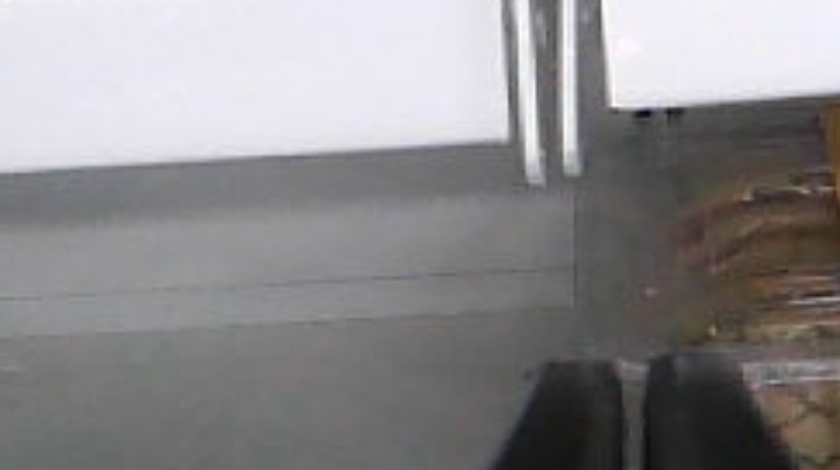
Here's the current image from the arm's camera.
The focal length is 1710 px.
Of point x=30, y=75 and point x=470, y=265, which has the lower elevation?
Point x=470, y=265
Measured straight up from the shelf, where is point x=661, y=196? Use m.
Approximately 0.084 m
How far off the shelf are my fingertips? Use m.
Approximately 0.311 m
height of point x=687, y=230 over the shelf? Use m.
Approximately 0.086 m
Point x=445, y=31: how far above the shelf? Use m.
Approximately 0.288 m
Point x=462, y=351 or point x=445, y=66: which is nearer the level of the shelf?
Point x=462, y=351
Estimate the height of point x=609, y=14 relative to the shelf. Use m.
Approximately 0.294 m
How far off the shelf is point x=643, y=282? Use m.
Approximately 0.085 m
